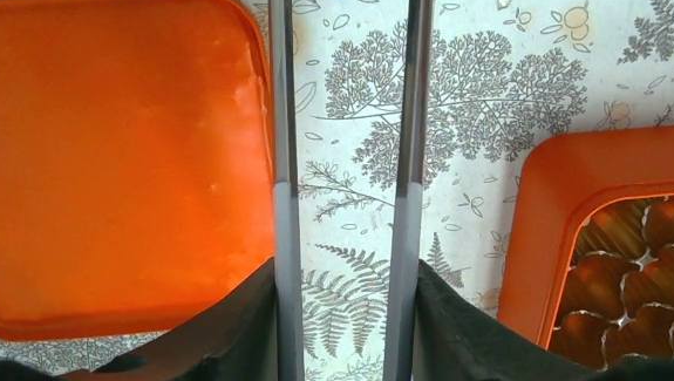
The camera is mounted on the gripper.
1. the depth at the point at (x=224, y=281) in cm? Reply in plain English.
I'd estimate 29.8 centimeters.
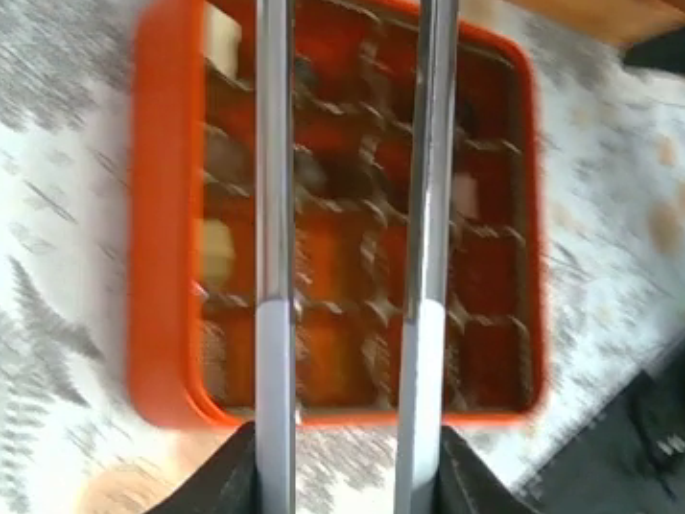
2. the depth at the point at (x=676, y=37) in cm? Reply in plain English.
I'd estimate 30.4 centimeters.
